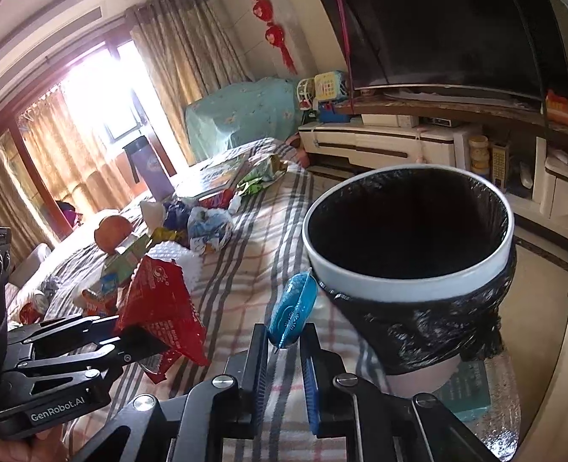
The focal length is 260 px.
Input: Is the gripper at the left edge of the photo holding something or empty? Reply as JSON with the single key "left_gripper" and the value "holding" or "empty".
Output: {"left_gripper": "holding"}
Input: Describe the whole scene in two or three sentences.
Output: Black robot grippers reach over a table covered with a checked cloth, where wrappers and other small items are piled up. A lined bin stands at the right side of the table. Behind are a bright window with curtains and a large dark screen above a shelf.
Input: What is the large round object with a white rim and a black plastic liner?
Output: A trash bin
Input: Is the gap between the camera and the flat blue sachet at <290, 308> smaller than 20 cm? Return a boolean.
Output: true
